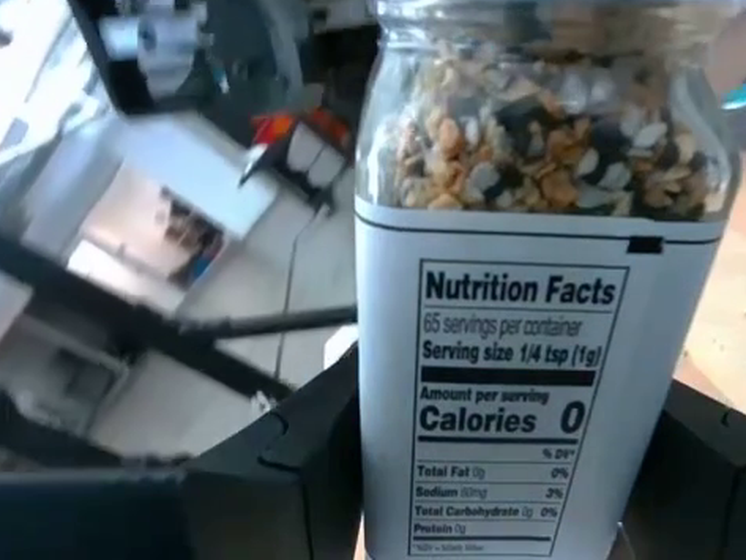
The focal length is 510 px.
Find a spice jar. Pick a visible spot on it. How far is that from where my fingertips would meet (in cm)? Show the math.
Where the fingertips would meet: at (479, 367), depth ≈ 10.9 cm
Spice jar: at (548, 156), depth ≈ 5.1 cm
Forward = object depth − fingertip depth = 5.1 − 10.9 = -5.8 cm
Right of the fingertips ≈ 0.1 cm
Down from the fingertips ≈ -3.1 cm
Distance = √(forward² + right² + down²) = √((-5.8)² + 0.1² + (-3.1)²) = 6.6 cm
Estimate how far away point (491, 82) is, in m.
0.05
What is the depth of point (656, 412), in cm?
6.7
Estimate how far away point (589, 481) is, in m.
0.07
